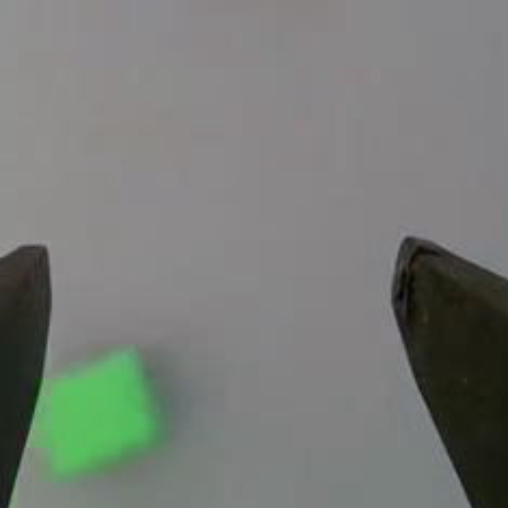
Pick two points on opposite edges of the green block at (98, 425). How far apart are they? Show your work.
Actual size ≈ 3.3 cm
Edge pixels: (76, 368), (113, 460)
Size in the image = √((113 − 76)² + (460 − 368)²) = 99 px
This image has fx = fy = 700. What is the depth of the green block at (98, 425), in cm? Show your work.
Distance = focal length × actual size / size in the image = 700 × 3.3 / 99 = 23.3 cm
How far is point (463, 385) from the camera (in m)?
0.085
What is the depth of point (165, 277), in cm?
24.8
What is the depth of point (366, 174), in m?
0.245
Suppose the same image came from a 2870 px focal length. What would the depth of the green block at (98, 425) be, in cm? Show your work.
Distance = focal length × actual size / size in the image = 2870 × 3.3 / 99 = 95.7 cm
